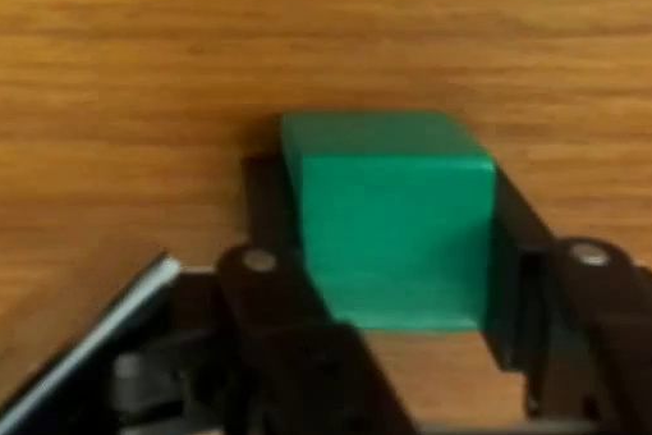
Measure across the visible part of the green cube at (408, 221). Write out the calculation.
Actual size: about 3.0 cm
Opposite edges: (299, 221), (491, 221)
Apparent size = 491 - 299 = 192 px
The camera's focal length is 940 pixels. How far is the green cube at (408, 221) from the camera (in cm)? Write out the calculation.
Distance from the camera = focal length * actual size / apparent size = 940 * 3.0 / 192 = 14.7 cm
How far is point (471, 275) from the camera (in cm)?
14.7
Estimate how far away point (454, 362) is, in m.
0.190
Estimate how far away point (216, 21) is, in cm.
17.2
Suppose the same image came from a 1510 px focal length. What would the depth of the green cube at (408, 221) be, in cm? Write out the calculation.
Distance from the camera = focal length * actual size / apparent size = 1510 * 3.0 / 192 = 23.6 cm
